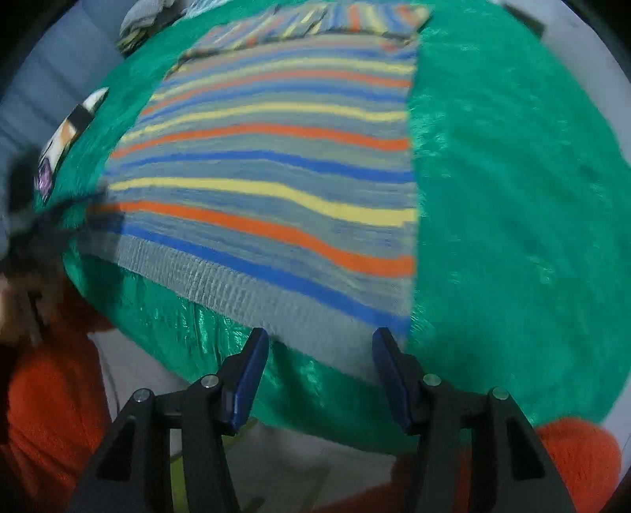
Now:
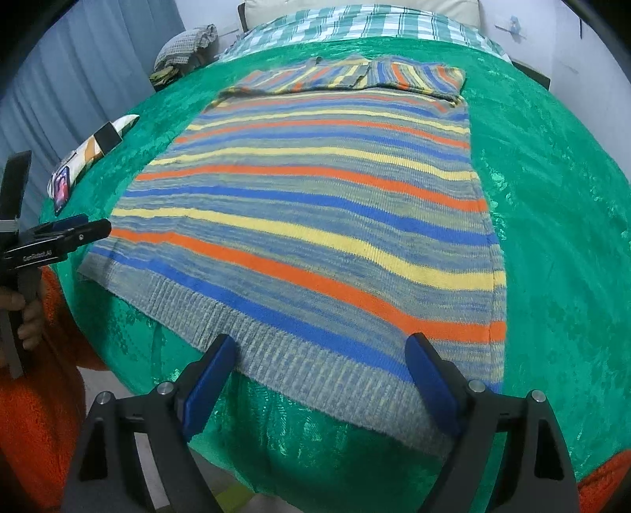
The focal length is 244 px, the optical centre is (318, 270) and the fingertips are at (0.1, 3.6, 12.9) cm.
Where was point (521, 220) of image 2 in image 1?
[452, 157]
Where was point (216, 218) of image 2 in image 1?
[175, 183]
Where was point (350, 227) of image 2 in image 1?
[278, 175]
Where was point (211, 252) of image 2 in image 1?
[172, 212]
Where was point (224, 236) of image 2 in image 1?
[181, 198]
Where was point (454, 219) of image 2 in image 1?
[372, 159]
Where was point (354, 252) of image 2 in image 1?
[278, 195]
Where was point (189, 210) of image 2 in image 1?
[154, 179]
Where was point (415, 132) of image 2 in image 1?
[355, 76]
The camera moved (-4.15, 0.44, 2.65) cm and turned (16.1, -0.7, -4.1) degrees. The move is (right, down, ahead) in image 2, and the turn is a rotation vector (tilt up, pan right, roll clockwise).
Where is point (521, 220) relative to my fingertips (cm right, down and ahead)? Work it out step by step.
Same point in image 1: (452, 157)
Lens distortion: too large to triangulate
Estimated depth ≈ 12.4 cm
Right of the camera ≈ 14.4 cm
Down from the camera ≈ -3.6 cm
From the fingertips = (right, down, depth) − fingertips = (14.4, -3.6, 12.4) − (0.1, 3.6, 12.9) = (14.3, -7.2, -0.5) cm
Between the fingers? no
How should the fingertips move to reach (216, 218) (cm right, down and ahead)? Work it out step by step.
Same point in image 1: (175, 183)
Lens distortion: too large to triangulate
Estimated depth ≈ 15.9 cm
Right of the camera ≈ -7.2 cm
Down from the camera ≈ -3.7 cm
From the fingertips = (right, down, depth) − fingertips = (-7.2, -3.7, 15.9) − (0.1, 3.6, 12.9) = (-7.3, -7.3, 3.0) cm
Between the fingers? no
